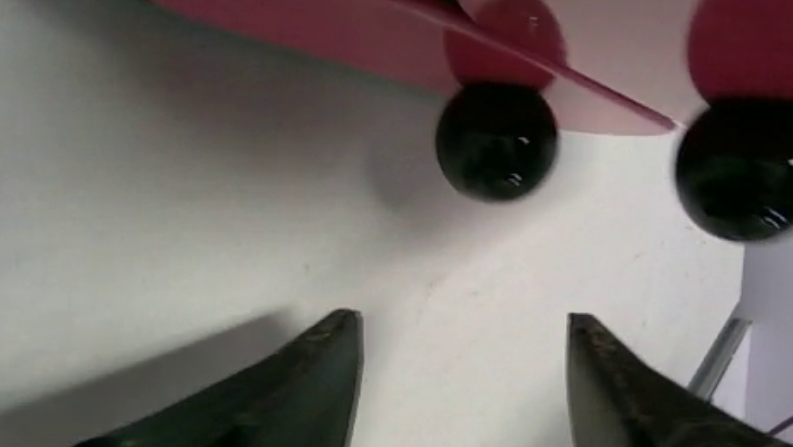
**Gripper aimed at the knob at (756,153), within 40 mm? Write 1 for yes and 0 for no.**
0

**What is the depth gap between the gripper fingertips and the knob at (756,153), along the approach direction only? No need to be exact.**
Roughly 0.01 m

